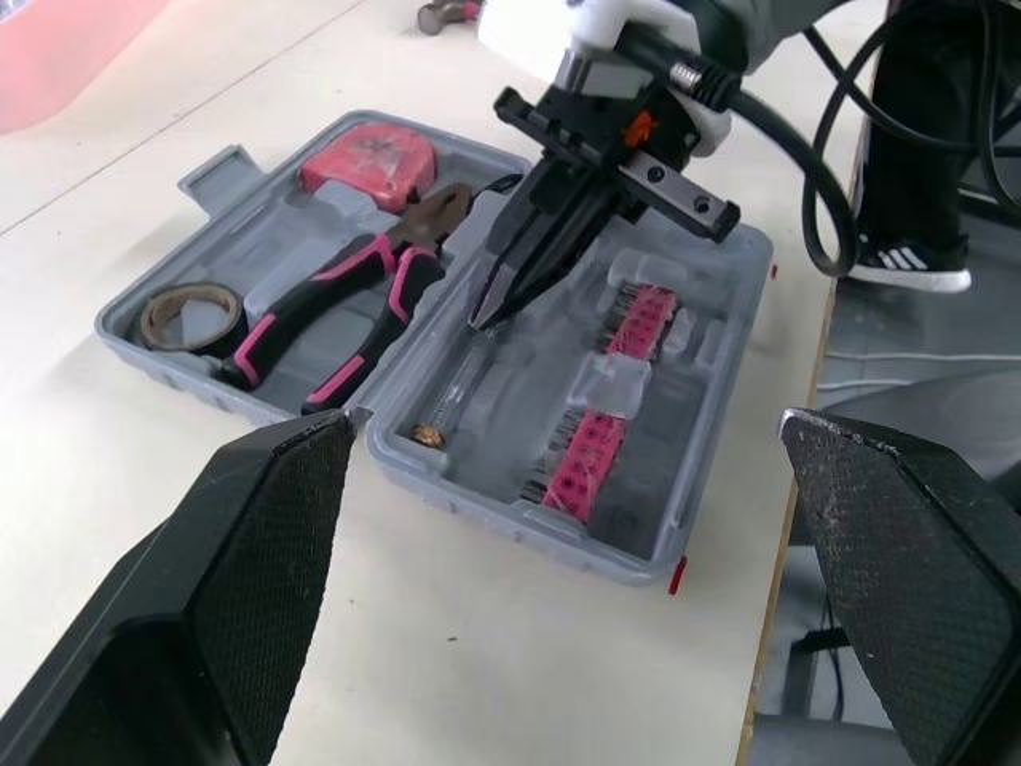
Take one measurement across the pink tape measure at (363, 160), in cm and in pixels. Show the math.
Physical span: about 6.2 cm
Edge pixels: (320, 149), (434, 179)
Span in pixels = sqrt((434 - 320)^2 + (179 - 149)^2) = 118 px
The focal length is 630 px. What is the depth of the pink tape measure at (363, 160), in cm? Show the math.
Distance from the camera = focal length * physical span / span in pixels = 630 * 6.2 / 118 = 33.1 cm
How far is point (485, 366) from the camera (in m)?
0.260
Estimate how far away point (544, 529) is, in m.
0.207
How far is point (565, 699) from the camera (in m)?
0.192
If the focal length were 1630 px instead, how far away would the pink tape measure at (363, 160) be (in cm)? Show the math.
Distance from the camera = focal length * physical span / span in pixels = 1630 * 6.2 / 118 = 85.6 cm
